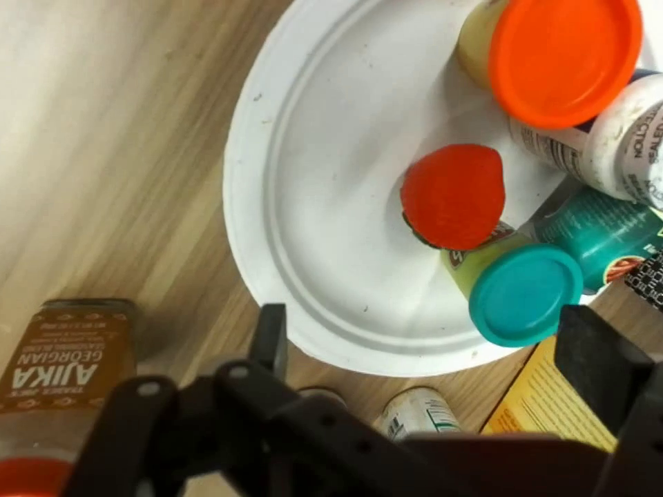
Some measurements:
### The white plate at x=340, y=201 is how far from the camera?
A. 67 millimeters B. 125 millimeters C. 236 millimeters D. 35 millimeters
C. 236 millimeters

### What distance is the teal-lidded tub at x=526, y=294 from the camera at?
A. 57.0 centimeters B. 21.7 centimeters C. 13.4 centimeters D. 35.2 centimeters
B. 21.7 centimeters

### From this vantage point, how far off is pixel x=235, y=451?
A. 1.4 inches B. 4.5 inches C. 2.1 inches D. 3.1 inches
B. 4.5 inches

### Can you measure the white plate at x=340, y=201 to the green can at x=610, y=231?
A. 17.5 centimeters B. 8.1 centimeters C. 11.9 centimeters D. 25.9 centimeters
C. 11.9 centimeters

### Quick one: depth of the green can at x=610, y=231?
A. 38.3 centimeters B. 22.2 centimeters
B. 22.2 centimeters

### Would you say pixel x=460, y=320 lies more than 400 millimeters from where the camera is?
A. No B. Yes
A. No

